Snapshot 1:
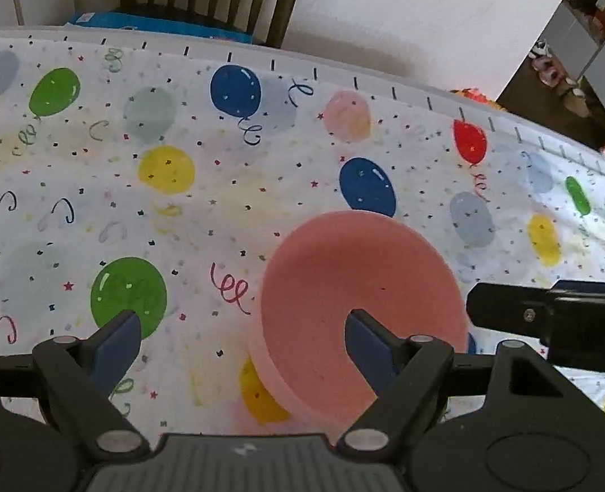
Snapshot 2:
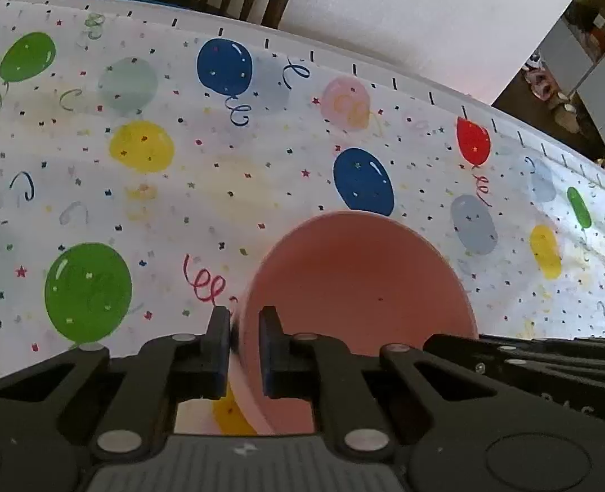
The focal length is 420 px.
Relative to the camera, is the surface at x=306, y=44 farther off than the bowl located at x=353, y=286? yes
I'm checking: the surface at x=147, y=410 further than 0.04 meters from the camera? yes
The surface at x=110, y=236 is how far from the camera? 0.199 meters
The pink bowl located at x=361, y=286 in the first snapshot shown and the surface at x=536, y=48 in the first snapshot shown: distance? 2.743 meters
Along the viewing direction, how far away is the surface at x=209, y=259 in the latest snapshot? 0.214 meters
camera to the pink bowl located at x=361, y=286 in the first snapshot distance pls 0.237 meters
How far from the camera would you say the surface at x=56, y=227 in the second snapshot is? 0.190 meters
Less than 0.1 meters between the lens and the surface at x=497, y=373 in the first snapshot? yes
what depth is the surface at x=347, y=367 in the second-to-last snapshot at 0.236 meters
